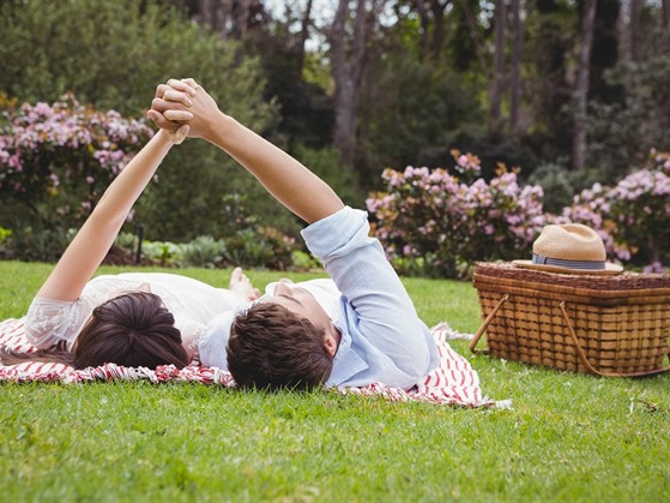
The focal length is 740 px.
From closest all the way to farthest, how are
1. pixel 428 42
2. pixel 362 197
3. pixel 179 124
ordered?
1. pixel 179 124
2. pixel 362 197
3. pixel 428 42

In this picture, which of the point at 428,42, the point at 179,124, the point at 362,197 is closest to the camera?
the point at 179,124

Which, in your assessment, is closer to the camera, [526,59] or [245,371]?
[245,371]

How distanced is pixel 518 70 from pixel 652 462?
22.6 m

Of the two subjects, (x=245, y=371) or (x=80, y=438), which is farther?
(x=245, y=371)

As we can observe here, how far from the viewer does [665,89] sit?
59.4ft

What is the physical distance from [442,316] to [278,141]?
13.4 meters

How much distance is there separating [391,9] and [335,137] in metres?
11.3

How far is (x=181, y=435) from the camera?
8.25ft

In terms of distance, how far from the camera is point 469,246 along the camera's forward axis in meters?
11.1

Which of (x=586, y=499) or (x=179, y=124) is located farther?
(x=179, y=124)

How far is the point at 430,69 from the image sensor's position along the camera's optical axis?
79.6 ft

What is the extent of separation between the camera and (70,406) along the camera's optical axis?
283 cm

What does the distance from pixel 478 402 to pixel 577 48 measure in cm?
2892

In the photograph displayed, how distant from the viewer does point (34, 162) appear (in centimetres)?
962

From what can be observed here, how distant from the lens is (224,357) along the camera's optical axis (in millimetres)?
3660

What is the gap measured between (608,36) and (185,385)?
24315 mm

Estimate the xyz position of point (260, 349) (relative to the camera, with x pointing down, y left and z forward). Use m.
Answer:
(0.43, 0.32, 3.22)

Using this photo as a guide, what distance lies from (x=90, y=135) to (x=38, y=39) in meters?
4.99

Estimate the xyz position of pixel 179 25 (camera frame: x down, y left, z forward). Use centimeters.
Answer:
(-469, 325, 1541)

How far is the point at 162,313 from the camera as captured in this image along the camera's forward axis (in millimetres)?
3590

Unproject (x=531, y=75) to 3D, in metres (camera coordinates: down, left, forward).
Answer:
(-7.22, -8.06, 30.61)

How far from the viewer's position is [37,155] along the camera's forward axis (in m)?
9.56
